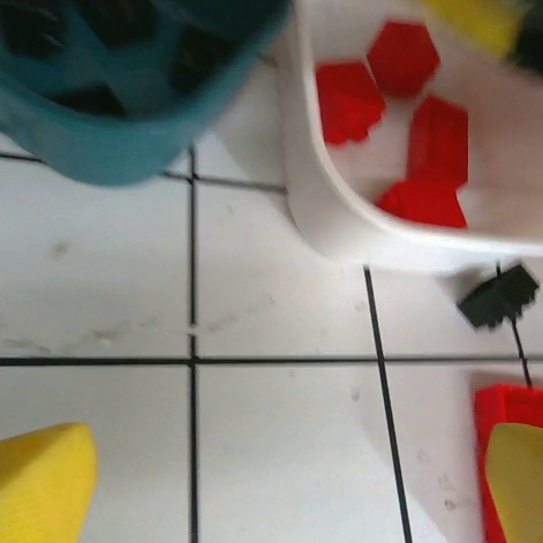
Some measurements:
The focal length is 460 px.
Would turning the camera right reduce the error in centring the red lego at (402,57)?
yes
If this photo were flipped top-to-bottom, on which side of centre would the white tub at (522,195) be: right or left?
right
